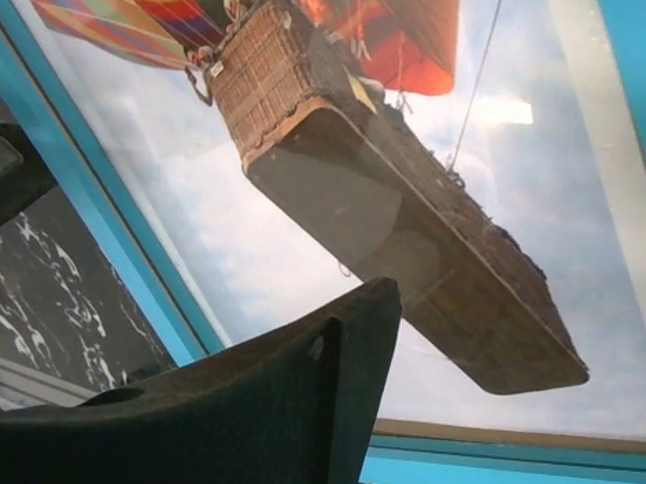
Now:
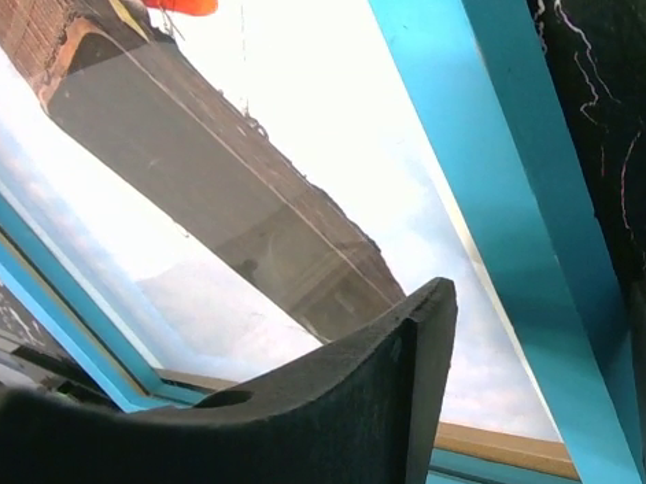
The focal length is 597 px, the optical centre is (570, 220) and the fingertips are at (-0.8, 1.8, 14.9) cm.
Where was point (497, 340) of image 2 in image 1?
[639, 351]
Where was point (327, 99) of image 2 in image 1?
[528, 157]
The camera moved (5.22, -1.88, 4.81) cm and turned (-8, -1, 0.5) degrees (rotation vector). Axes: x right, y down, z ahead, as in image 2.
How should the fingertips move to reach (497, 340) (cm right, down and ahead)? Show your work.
Match in image 1: (639, 351)
Lens distortion: small
Corrected for the turn = (639, 351) rotated by (8, 1, -0.5) degrees = (649, 265)
Disparity in x = 649 - 497 = 152 px
Pixels from centre = 649 - 570 = 79 px
Depth = (focal length * move right - pixels from centre * move ahead) / disparity = (597 * 5.22 - 79 * 4.81) / 152 = (3116.34 - 379.99) / 152 = 2736.35 / 152 = 18.0 cm
Right of the camera = (x - centre x) * depth / focal length = (497 - 570) * 18.0 / 597 = -2.2 cm
Down from the camera = (y - centre y) * depth / focal length = (340 - 220) * 18.0 / 597 = 3.6 cm
From the fingertips = (right, down, depth) - fingertips = (-2.2, 3.6, 18.0) - (-0.8, 1.8, 14.9) = (-1.4, 1.8, 3.1) cm
Is that point where the fingertips would close? no
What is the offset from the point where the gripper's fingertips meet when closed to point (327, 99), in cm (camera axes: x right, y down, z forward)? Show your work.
Match in image 1: (528, 157)
Lens distortion: small
Corrected for the turn = (528, 157) rotated by (8, 1, -0.5) degrees = (537, 71)
Disparity in x = 537 - 327 = 210 px
Pixels from centre = 537 - 570 = -33 px
Depth = (focal length * move right - pixels from centre * move ahead) / disparity = (597 * 5.22 - (-33) * 4.81) / 210 = (3116.34 - (-158.73)) / 210 = 3275.07 / 210 = 15.6 cm
Right of the camera = (x - centre x) * depth / focal length = (327 - 570) * 15.6 / 597 = -6.3 cm
Down from the camera = (y - centre y) * depth / focal length = (99 - 220) * 15.6 / 597 = -3.2 cm
From the fingertips = (right, down, depth) - fingertips = (-6.3, -3.2, 15.6) - (-0.8, 1.8, 14.9) = (-5.5, -5.0, 0.7) cm
Is that point where the fingertips would close? no
